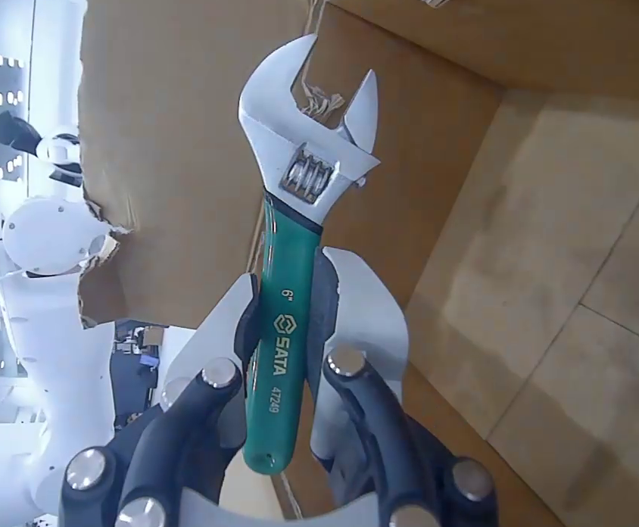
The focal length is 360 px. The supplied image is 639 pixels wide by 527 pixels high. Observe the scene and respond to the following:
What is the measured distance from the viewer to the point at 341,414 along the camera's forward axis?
84mm

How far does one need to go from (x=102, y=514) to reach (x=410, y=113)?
0.235m

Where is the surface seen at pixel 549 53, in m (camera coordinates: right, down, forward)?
(0.104, -0.095, 0.168)

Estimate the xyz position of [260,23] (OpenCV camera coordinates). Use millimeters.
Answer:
(-30, -121, 182)

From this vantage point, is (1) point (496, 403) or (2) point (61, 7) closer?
(1) point (496, 403)

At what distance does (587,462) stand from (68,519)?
238 mm

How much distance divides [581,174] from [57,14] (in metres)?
7.323

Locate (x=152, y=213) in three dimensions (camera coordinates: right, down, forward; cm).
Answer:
(-10.1, -3.0, 21.0)

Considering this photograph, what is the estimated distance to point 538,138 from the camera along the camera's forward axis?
235 mm

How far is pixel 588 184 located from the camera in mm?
207

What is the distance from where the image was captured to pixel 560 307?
21.3 centimetres

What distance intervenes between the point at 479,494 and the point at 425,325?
0.796 feet

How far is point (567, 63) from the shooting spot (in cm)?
17.3

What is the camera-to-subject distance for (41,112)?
526.5cm

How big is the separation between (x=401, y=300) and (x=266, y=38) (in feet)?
0.715

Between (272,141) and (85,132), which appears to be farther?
(85,132)

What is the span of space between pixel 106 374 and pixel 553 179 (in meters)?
0.478

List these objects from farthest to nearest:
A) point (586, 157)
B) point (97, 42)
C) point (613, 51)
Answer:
point (586, 157) > point (97, 42) > point (613, 51)

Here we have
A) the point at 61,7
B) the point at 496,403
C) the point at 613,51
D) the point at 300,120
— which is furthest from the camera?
the point at 61,7

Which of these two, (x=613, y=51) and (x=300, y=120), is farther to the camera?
(x=613, y=51)

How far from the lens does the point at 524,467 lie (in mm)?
219

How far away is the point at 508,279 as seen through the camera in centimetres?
24.4

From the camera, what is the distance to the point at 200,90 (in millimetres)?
189
